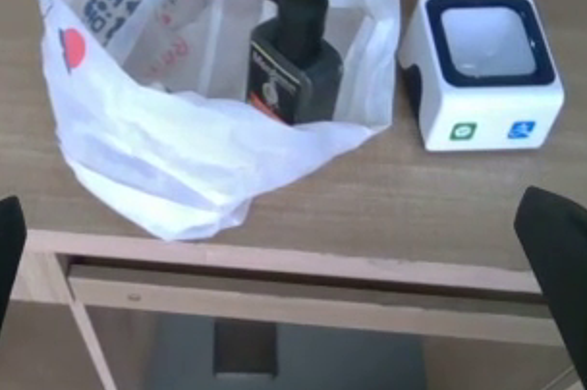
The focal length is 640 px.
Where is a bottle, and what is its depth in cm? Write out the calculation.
Pixel: (296, 58)
Edges: (252, 51), (340, 59)
Span in pixels = sqrt((340 - 252)^2 + (59 - 51)^2) = 88 px
True span: about 5.9 cm
Distance = focal length * true span / span in pixels = 640 * 5.9 / 88 = 42.9 cm
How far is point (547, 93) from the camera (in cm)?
46.0
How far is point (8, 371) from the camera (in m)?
1.011
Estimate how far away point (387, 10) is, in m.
0.490
